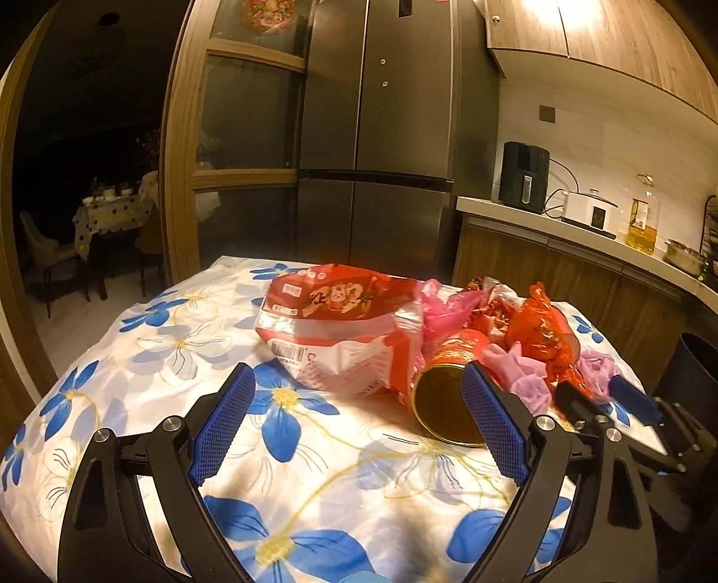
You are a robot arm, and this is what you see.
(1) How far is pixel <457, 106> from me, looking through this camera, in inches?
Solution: approximately 27.4 inches
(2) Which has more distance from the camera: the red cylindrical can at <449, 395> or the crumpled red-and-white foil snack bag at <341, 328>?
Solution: the crumpled red-and-white foil snack bag
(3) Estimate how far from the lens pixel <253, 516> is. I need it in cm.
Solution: approximately 10.7 centimetres
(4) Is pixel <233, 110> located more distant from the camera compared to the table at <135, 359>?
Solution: yes
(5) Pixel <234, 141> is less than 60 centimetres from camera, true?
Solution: no
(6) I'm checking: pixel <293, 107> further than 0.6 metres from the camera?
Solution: yes
